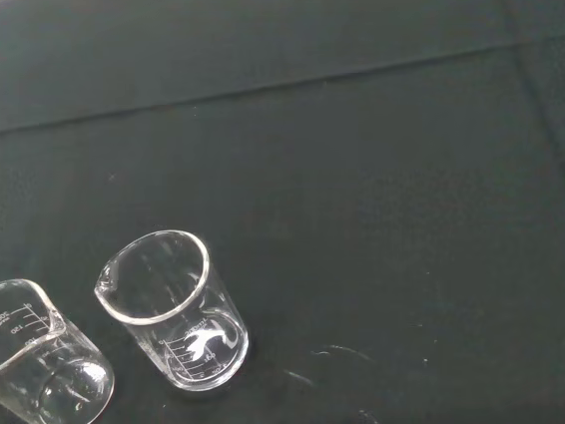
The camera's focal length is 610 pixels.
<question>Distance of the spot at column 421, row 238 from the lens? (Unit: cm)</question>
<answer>approximately 45.2 centimeters</answer>
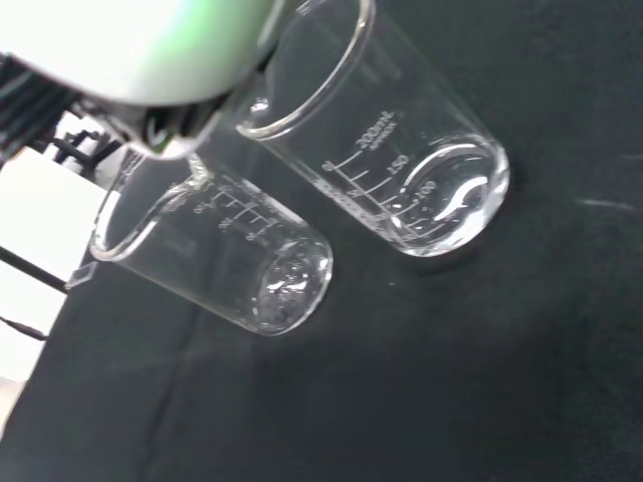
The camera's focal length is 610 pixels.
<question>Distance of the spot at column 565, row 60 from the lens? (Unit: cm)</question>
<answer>approximately 26.2 centimeters</answer>
